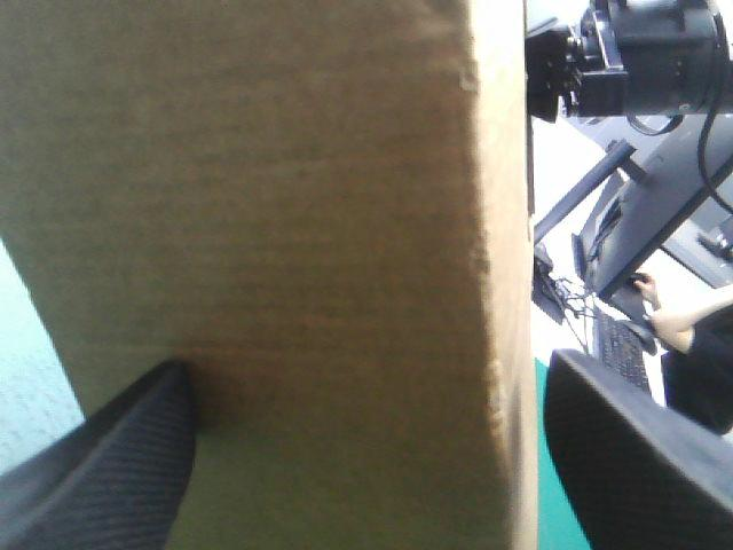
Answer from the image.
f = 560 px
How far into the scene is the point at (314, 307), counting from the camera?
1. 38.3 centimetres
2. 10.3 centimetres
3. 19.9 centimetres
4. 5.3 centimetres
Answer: 2
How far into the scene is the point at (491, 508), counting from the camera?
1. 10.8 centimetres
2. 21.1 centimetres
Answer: 1
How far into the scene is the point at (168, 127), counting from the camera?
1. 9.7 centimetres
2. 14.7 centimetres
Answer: 1
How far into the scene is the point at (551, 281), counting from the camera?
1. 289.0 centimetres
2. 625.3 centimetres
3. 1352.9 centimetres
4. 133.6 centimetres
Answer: 4
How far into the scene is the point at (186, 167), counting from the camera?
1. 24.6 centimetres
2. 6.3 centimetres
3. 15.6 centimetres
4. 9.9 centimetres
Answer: 4
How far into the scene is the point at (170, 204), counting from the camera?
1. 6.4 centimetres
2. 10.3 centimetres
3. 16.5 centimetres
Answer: 2
